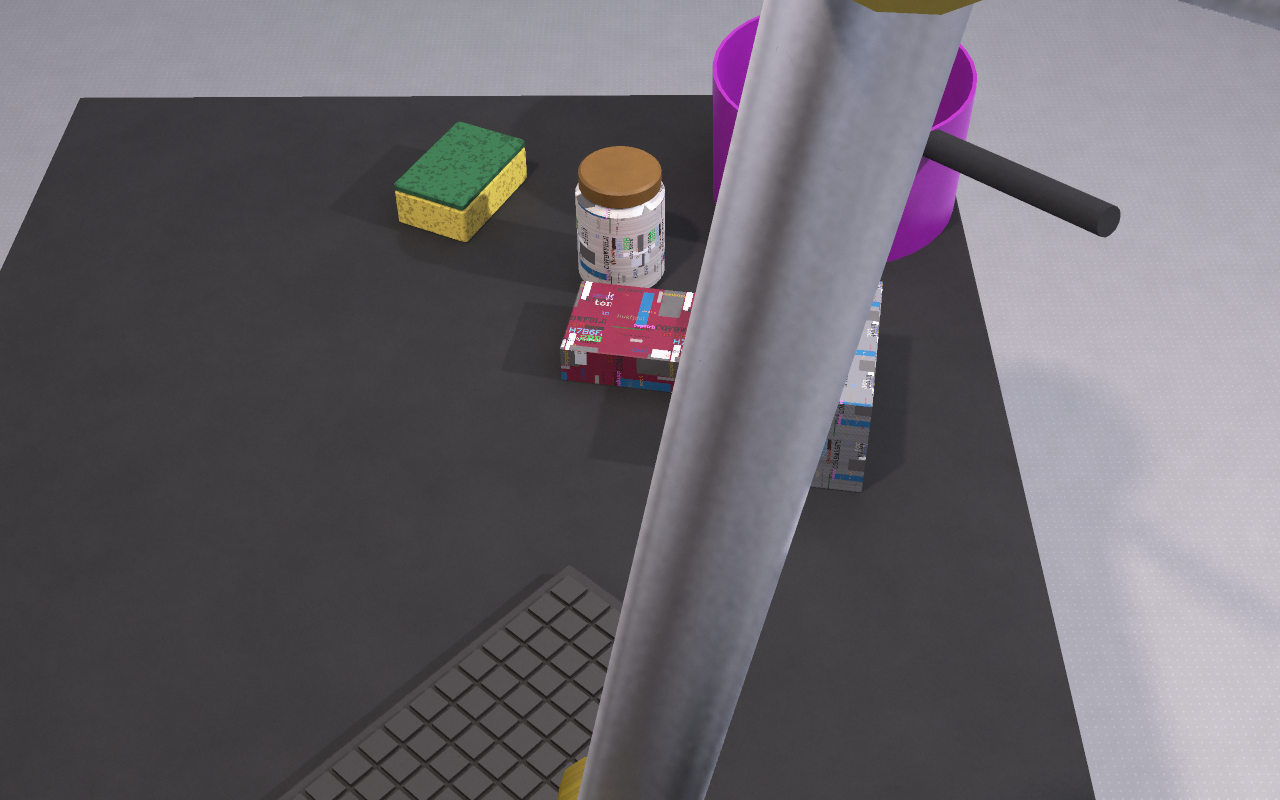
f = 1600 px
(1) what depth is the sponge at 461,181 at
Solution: Around 1.25m.
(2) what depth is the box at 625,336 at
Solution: Around 1.12m.
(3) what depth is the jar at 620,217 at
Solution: Around 1.15m.
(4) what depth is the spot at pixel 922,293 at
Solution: Around 1.20m.
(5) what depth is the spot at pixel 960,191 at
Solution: Around 2.63m.
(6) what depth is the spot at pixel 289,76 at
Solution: Around 2.90m.
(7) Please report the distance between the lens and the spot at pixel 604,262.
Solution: Around 1.18m.
